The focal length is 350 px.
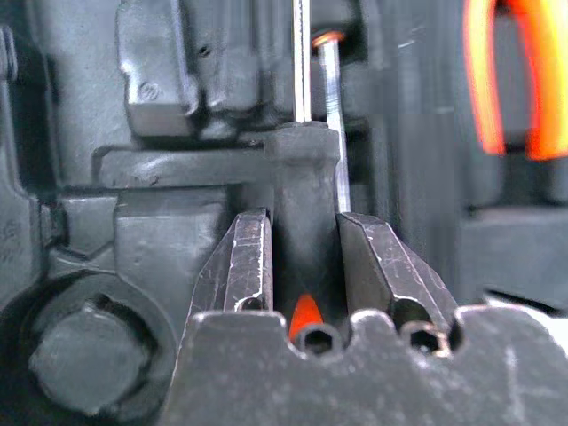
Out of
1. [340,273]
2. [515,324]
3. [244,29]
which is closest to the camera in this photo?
[515,324]

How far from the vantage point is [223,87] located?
108 millimetres

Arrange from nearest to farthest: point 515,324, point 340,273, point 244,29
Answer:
point 515,324
point 340,273
point 244,29

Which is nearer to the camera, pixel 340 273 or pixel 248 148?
pixel 340 273

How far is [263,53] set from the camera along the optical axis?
0.368 ft

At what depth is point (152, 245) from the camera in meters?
0.101

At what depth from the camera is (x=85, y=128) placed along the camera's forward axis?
119mm

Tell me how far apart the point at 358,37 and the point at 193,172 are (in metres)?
0.070

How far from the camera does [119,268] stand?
10.0cm

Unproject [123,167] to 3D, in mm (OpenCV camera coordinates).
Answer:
(-53, -15, 118)

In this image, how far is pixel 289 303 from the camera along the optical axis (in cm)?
8.9

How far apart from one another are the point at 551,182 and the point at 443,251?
0.161 feet

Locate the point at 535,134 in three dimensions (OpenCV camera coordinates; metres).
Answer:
(0.091, -0.028, 0.124)

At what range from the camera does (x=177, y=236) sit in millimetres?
102

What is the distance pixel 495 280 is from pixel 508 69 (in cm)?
7.4

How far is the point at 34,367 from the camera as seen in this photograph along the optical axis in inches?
3.90

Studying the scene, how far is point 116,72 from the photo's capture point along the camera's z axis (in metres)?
0.121

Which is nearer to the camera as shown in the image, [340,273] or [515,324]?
[515,324]

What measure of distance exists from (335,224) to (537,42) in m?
0.101

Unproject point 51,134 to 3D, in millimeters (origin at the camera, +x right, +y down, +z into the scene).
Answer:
(-77, -26, 117)
